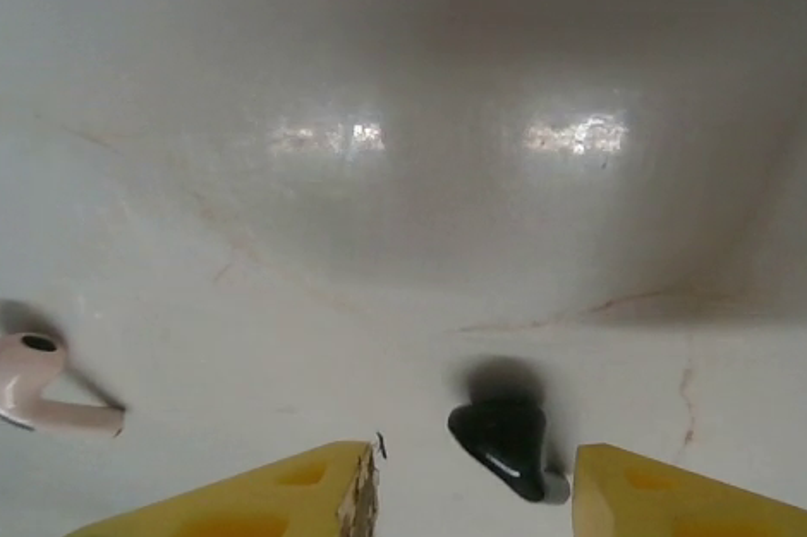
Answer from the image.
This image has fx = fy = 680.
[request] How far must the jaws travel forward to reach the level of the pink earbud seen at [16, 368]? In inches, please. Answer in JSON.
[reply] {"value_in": 1.3}
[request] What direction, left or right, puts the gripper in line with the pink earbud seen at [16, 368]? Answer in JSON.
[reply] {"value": "left"}
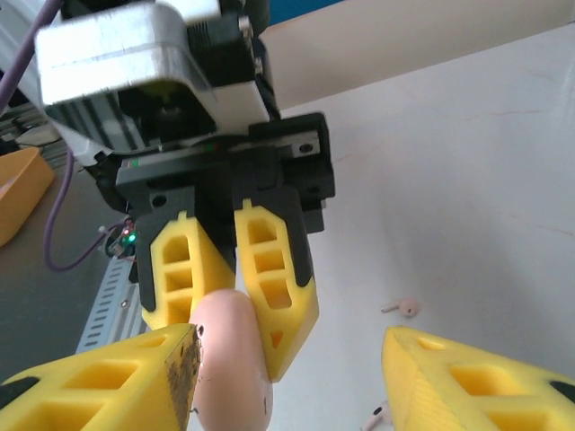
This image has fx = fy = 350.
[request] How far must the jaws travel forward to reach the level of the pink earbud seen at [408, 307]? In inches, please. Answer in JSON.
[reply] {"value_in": 7.3}
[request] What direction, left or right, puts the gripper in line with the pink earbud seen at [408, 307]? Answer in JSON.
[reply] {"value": "right"}
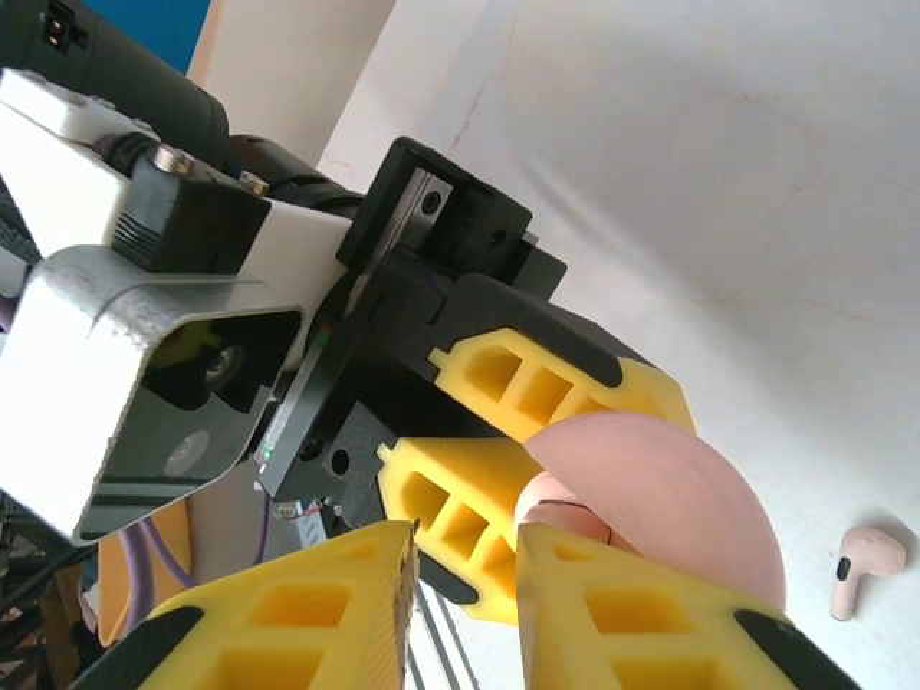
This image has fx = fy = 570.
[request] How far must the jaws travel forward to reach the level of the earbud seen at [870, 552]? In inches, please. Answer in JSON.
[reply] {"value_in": 2.5}
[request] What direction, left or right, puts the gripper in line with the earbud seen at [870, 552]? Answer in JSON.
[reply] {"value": "right"}
